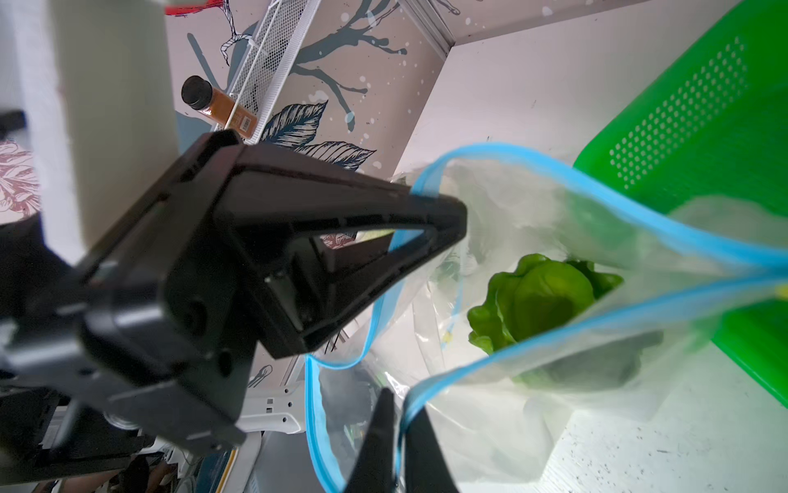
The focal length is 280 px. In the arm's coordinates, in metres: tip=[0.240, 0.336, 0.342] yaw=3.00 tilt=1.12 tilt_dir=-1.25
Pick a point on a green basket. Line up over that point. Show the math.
Green basket: at (699, 139)
Going straight down, the gripper lands at: (595, 401)
Error right in the picture ≈ 0.169 m
Error up in the picture ≈ 0.242 m
Picture right, in the arm's axes = (cos(yaw), sin(yaw)) = (cos(3.00), sin(3.00)) = (-0.990, 0.141)
Picture up, in the arm's axes = (-sin(yaw), cos(yaw)) = (-0.141, -0.990)
Move = error right × picture right + error up × picture up = 0.169 × (-0.990, 0.141) + 0.242 × (-0.141, -0.990) = (-0.201, -0.216) m
Target = tip + move = (0.240, 0.336) + (-0.201, -0.216) = (0.039, 0.120) m
Distance to move = √((-0.201)² + (-0.216)²) = 0.295 m
Already lined up (within 0.02 m)? 0.295 ≥ 0.02, so no
